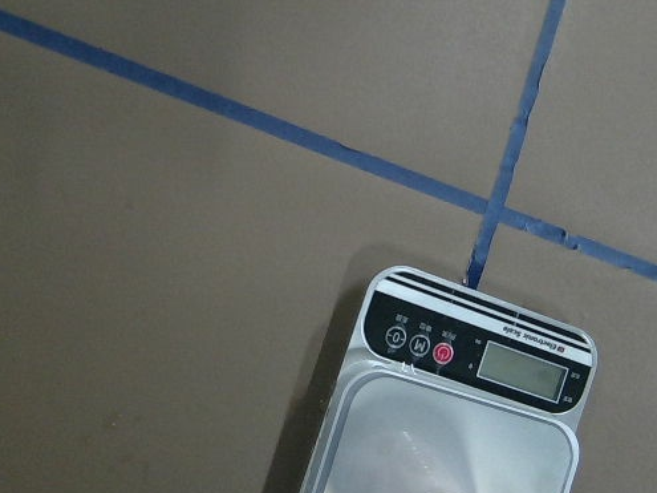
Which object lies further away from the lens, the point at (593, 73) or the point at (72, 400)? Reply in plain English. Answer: I'd go with the point at (593, 73).
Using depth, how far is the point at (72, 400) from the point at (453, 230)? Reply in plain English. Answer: I'd say 23.1 cm.
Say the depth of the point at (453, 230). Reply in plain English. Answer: I'd estimate 36.5 cm.
